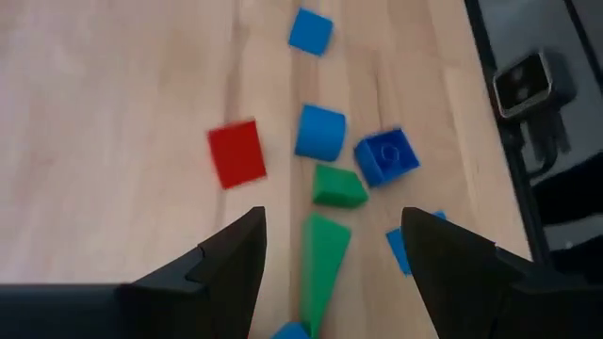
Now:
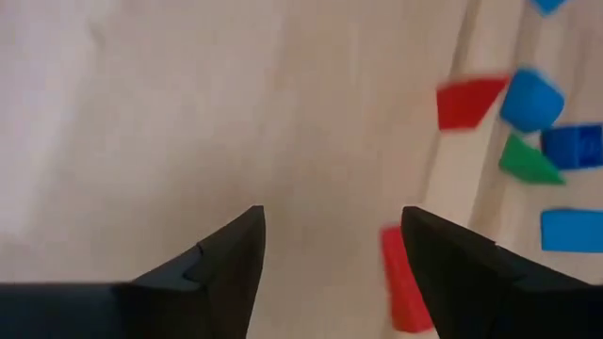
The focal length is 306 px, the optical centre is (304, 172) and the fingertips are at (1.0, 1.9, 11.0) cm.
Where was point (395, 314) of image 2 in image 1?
out of view
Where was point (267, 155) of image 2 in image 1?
out of view
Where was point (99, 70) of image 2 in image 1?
out of view
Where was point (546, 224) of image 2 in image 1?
[392, 246]
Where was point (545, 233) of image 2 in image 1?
[395, 256]
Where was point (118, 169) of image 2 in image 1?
out of view
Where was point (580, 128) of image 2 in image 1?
[368, 140]
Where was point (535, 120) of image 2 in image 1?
[328, 147]
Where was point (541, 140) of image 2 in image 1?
[355, 160]
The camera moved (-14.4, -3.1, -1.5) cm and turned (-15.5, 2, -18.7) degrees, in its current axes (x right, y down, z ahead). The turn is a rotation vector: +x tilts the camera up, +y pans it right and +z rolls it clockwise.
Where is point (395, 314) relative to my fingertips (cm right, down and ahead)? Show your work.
Same point in image 1: out of view, so can't triangulate
Depth ≈ 18.6 cm
Right of the camera = (x - centre x) · depth / focal length = (395 - 304) · 18.6 / 306 = 5.5 cm
Down from the camera = (y - centre y) · depth / focal length = (314 - 172) · 18.6 / 306 = 8.6 cm
From the fingertips = (right, down, depth) - fingertips = (5.5, 8.6, 18.6) - (1.0, 1.9, 11.0) = (4.5, 6.7, 7.6) cm
If I closed now, would that point be between the fingertips? no
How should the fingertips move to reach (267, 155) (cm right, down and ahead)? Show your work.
Same point in image 1: out of view, so can't triangulate
Depth ≈ 16.4 cm
Right of the camera = (x - centre x) · depth / focal length = (267 - 304) · 16.4 / 306 = -2.0 cm
Down from the camera = (y - centre y) · depth / focal length = (155 - 172) · 16.4 / 306 = -0.9 cm
From the fingertips = (right, down, depth) - fingertips = (-2.0, -0.9, 16.4) - (1.0, 1.9, 11.0) = (-3.0, -2.8, 5.4) cm
If I closed now, would that point be between the fingertips? no
